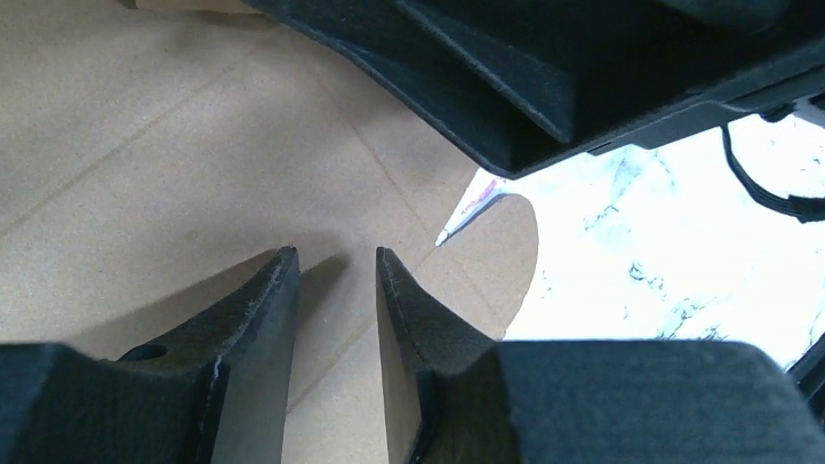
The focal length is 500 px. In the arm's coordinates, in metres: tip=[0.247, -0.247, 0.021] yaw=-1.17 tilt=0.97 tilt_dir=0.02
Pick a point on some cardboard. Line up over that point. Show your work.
Cardboard: pixel (114, 144)
Going straight down, the gripper lands at: (322, 254)
Error right in the image ≈ -0.059 m
Error up in the image ≈ 0.033 m
Image right, in the arm's axes = (cos(yaw), sin(yaw)) = (cos(-1.17), sin(-1.17)) = (0.390, -0.921)
Image up, in the arm's axes = (-sin(yaw), cos(yaw)) = (0.921, 0.390)
Move = error right × image right + error up × image up = -0.059 × (0.390, -0.921) + 0.033 × (0.921, 0.390) = (0.007, 0.067) m
Goal = tip + move = (0.247, -0.247) + (0.007, 0.067) = (0.254, -0.180) m
Distance to move = √(0.007² + 0.067²) = 0.067 m
Lined up to begin with (within 0.02 m)? 0.067 ≥ 0.02, so no
